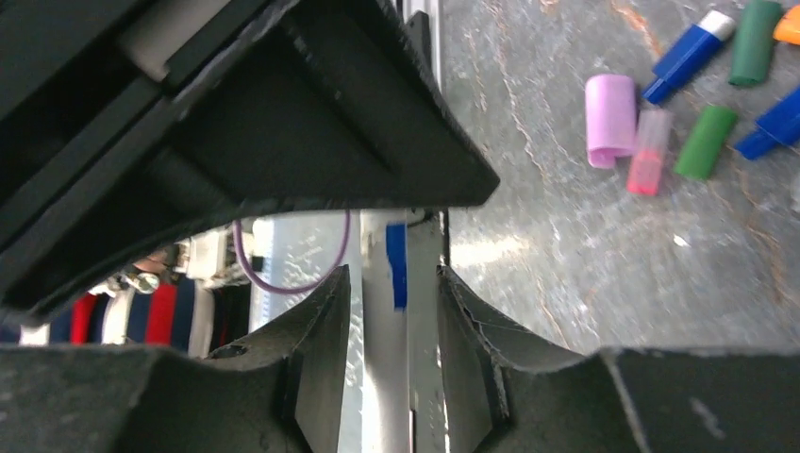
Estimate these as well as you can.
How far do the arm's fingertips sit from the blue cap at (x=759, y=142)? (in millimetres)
My estimate: 151 millimeters.

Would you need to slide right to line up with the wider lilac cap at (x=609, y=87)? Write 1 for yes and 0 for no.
1

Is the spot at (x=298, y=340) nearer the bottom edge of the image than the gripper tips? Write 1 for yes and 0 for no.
1.

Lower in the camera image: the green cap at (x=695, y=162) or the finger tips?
In the camera image, the finger tips appear lower than the green cap at (x=695, y=162).

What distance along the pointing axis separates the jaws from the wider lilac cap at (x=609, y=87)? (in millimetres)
Approx. 100 millimeters.

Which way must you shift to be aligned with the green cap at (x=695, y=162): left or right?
Right, no doubt.

